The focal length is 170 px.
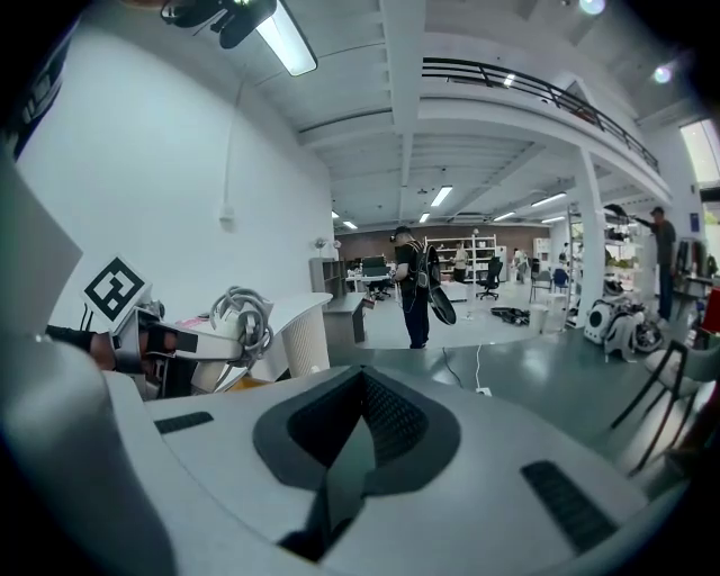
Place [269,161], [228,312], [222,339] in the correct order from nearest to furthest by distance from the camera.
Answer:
[222,339], [228,312], [269,161]

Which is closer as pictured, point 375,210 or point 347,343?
point 347,343

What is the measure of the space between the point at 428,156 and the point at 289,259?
2.545 meters

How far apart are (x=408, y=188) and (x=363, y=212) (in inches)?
55.18

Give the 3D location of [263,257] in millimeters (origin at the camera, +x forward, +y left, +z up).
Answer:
(1158, 729, 221)

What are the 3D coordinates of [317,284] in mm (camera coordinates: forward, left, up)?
(1849, 487, 30)

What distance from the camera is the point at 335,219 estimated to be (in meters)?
4.291

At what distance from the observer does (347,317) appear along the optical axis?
5.933 feet

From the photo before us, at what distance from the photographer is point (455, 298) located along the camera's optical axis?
3699 millimetres

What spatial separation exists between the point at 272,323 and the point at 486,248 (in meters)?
5.362

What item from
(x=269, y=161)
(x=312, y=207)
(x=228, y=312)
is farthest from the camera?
(x=312, y=207)

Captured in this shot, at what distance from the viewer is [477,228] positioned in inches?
162.90

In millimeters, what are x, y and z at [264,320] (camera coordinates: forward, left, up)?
(209, 130, -45)

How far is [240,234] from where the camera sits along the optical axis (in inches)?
36.94

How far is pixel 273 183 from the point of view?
48.60 inches

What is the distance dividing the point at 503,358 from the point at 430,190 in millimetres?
3524

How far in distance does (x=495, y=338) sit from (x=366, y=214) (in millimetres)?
3916

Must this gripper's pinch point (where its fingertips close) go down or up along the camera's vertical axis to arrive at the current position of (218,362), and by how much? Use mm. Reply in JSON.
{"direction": "down", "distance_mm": 39}

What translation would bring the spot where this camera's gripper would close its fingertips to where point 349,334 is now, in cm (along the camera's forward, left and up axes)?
(174.1, 13.2, -47.9)

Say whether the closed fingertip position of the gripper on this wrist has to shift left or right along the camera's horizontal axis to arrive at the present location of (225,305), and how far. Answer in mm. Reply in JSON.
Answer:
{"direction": "left", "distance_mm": 184}

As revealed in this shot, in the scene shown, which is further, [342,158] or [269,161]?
[342,158]

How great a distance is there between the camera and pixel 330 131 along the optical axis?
1.468 m

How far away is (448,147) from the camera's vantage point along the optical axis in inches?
74.91

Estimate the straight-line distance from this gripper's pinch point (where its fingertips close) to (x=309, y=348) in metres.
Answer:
0.966

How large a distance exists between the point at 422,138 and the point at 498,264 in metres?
3.229

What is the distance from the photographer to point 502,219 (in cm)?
393.0

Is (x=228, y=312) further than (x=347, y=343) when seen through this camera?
No
